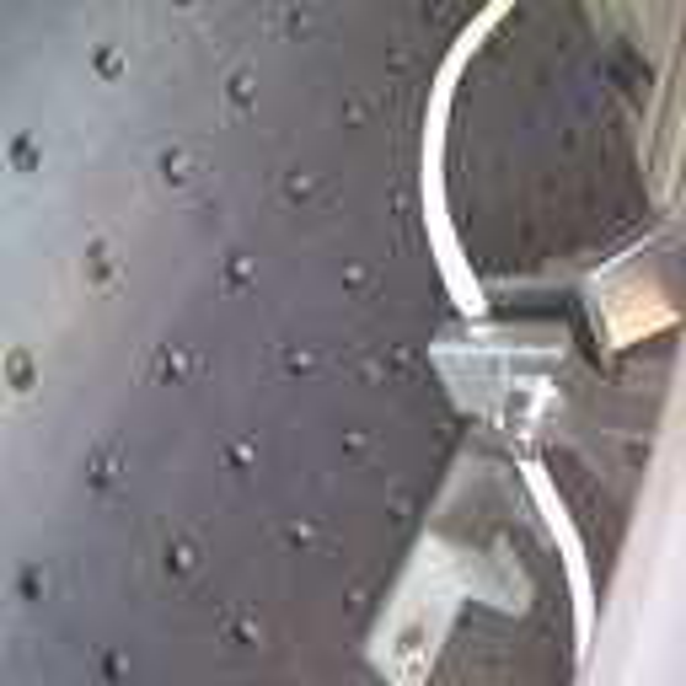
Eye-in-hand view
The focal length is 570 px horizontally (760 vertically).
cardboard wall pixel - Cardboard wall not found.
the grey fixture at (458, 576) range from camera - 18 cm.
